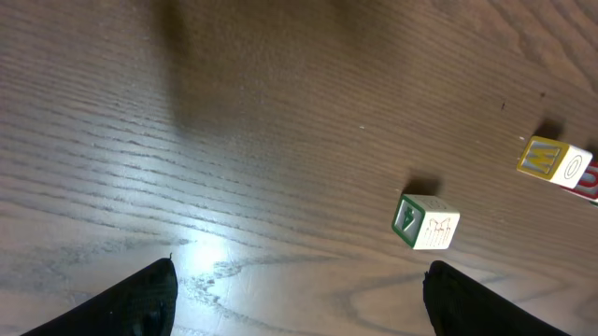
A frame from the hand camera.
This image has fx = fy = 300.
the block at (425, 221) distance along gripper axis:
95 millimetres
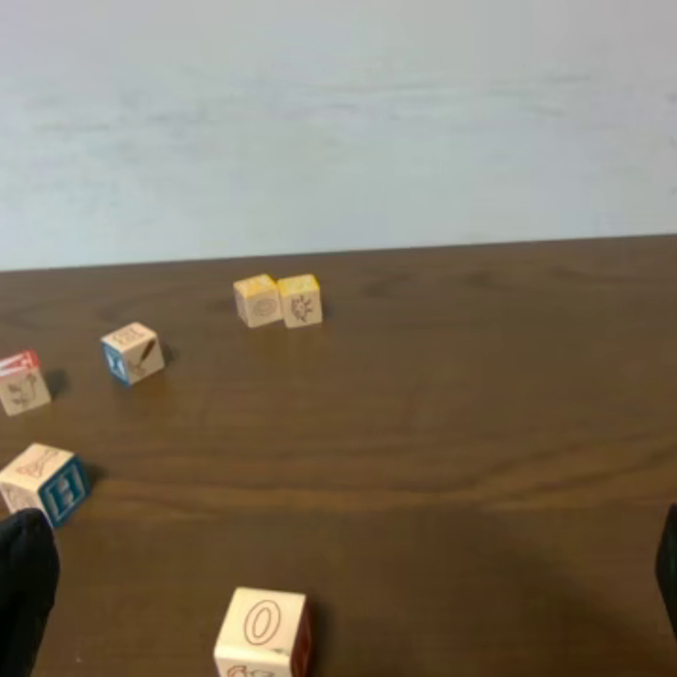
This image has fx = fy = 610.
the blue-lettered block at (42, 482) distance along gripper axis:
180 millimetres
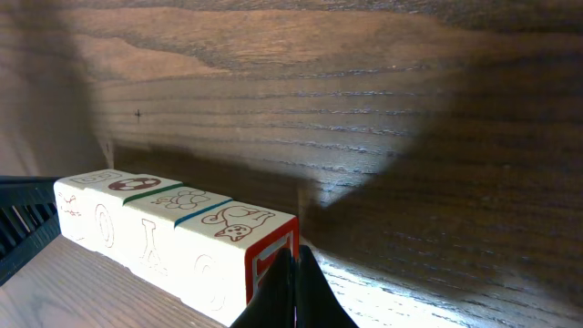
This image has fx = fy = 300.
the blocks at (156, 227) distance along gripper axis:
11 millimetres
